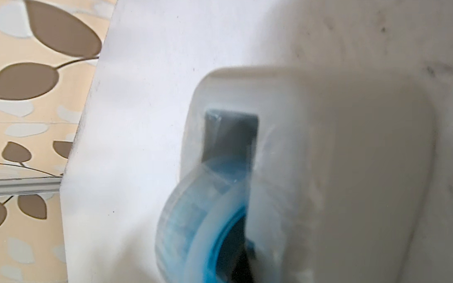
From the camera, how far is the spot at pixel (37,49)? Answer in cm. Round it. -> 38 cm.
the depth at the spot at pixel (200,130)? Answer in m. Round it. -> 0.08 m.
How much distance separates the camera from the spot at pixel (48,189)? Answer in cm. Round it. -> 75 cm.
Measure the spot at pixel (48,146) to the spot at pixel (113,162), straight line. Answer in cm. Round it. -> 38 cm.
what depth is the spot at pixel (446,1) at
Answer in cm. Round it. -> 8 cm.
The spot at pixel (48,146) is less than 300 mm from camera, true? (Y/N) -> N.
